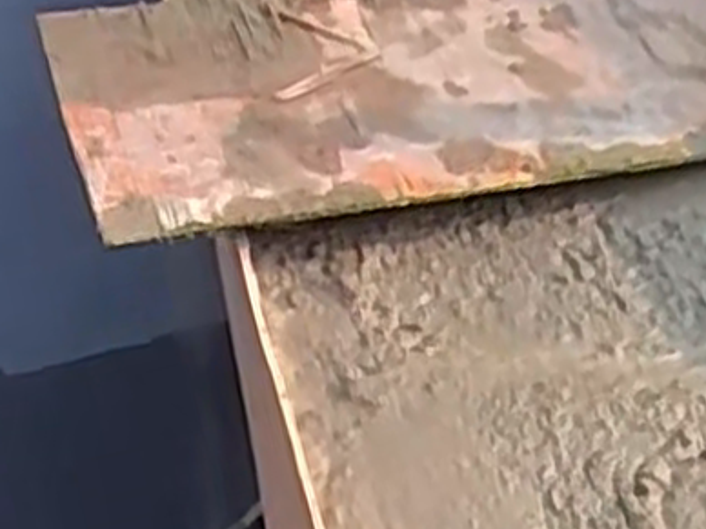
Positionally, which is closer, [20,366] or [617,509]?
[617,509]

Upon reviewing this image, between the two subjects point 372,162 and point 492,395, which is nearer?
point 492,395

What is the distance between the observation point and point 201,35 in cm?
118.2

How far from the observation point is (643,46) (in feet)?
4.048

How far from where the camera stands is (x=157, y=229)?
3.177 ft

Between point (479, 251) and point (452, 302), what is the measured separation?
0.064 m

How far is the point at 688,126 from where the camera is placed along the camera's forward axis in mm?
1099

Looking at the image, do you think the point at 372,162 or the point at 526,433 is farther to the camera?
the point at 372,162

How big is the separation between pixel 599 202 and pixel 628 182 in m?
0.031

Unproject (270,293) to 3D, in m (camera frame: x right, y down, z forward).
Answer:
(-0.066, 0.023, 1.020)

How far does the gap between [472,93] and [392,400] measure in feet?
1.133

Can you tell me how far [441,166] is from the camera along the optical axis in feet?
3.463

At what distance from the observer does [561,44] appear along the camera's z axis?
1.222 m

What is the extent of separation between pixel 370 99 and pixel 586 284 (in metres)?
0.256

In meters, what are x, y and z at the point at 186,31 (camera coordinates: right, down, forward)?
(-0.152, -0.212, 1.185)

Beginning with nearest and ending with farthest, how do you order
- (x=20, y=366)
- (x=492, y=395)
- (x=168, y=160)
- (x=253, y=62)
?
(x=492, y=395) → (x=168, y=160) → (x=253, y=62) → (x=20, y=366)

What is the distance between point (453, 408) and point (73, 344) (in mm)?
1462

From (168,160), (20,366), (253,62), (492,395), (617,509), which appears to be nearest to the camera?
(617,509)

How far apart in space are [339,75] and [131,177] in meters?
0.241

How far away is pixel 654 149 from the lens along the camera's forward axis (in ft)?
3.575

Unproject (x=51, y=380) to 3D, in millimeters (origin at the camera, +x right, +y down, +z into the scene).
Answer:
(-583, 226, 2492)

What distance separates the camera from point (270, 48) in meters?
1.186

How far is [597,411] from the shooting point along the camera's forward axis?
91.7 cm
